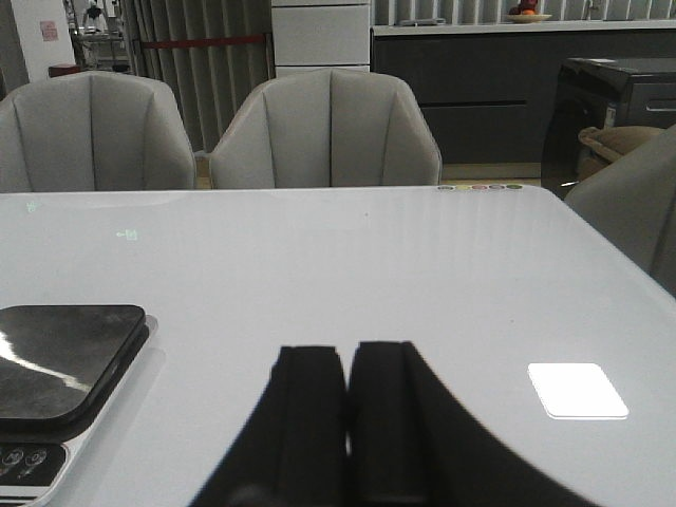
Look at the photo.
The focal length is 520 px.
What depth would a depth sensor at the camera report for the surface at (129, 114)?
1133 millimetres.
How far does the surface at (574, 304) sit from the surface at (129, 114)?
978 millimetres.
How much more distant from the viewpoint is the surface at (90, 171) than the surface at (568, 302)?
655 millimetres.
